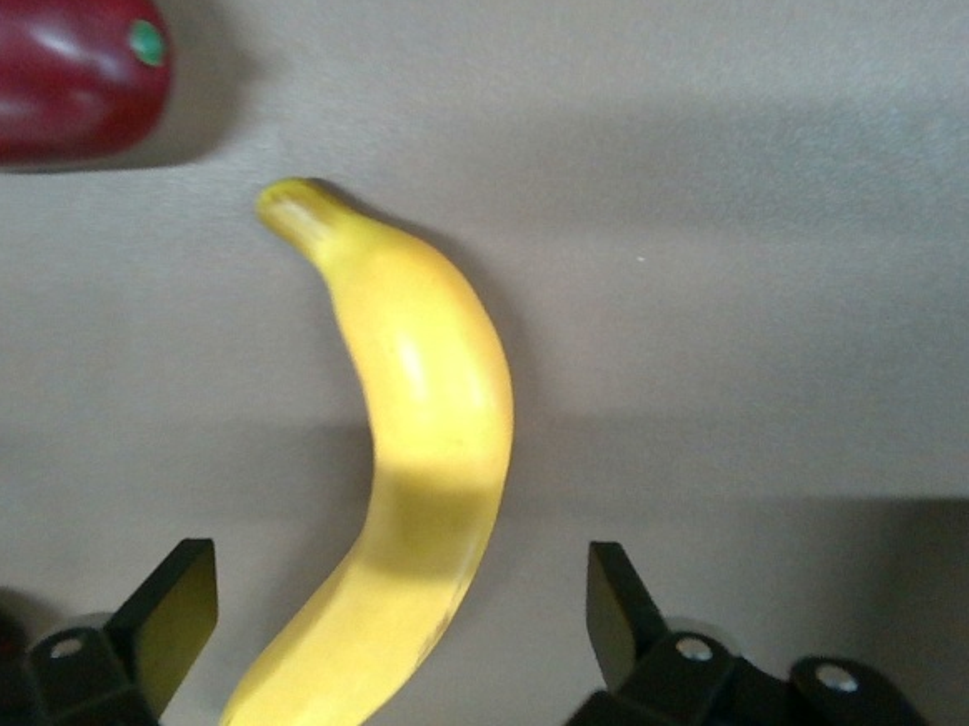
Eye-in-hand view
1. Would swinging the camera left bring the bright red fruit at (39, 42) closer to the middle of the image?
yes
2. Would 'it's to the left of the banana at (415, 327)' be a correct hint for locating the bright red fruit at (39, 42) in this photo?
yes
